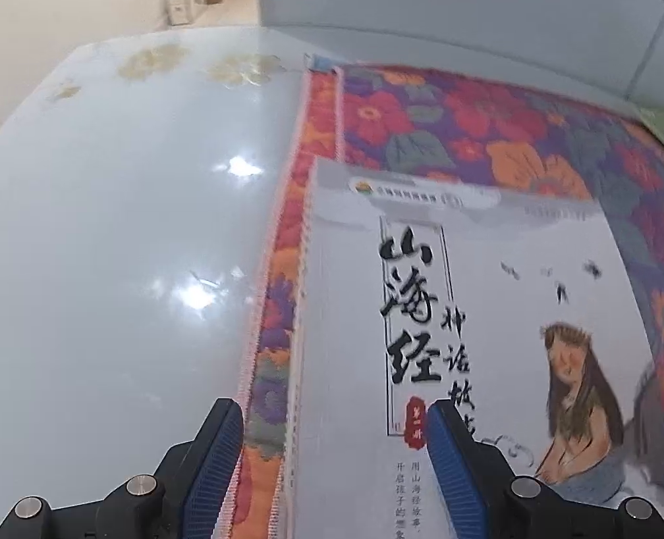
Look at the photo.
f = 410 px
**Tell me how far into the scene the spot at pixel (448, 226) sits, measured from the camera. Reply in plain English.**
From the look of it, the spot at pixel (448, 226) is 18.6cm from the camera.

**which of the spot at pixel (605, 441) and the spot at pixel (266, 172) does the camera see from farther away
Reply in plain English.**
Seen from the camera, of the spot at pixel (605, 441) and the spot at pixel (266, 172) the further one is the spot at pixel (266, 172).

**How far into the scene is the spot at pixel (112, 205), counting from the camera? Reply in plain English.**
The image puts the spot at pixel (112, 205) at a depth of 25.0cm.

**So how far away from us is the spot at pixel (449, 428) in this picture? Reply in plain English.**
The range from the camera to the spot at pixel (449, 428) is 9.7cm.

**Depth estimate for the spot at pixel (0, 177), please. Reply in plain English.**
The distance between the lens and the spot at pixel (0, 177) is 27.3cm.

